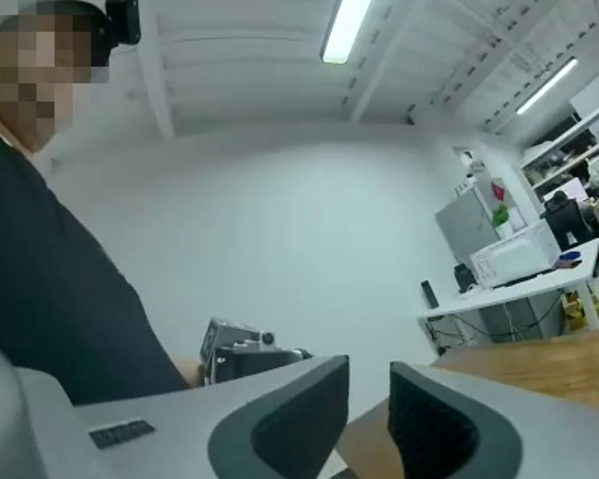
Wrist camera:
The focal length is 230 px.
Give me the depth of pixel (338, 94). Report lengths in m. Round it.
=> 2.1 m
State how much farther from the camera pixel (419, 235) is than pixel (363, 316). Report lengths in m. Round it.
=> 0.3 m
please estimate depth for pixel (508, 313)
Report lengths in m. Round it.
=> 1.3 m
